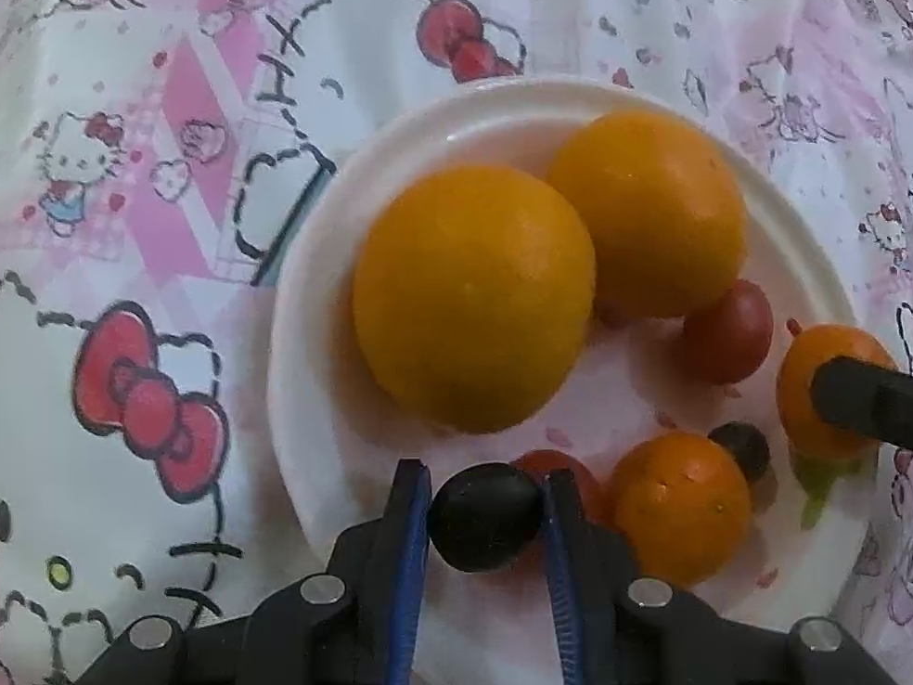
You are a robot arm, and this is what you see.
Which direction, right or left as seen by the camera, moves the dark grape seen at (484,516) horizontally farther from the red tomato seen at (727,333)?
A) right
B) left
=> B
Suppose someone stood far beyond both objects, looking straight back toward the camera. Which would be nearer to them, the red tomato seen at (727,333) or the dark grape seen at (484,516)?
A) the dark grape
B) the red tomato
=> B
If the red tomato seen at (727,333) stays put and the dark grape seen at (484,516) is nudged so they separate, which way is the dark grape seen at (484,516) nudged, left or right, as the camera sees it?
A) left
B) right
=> A
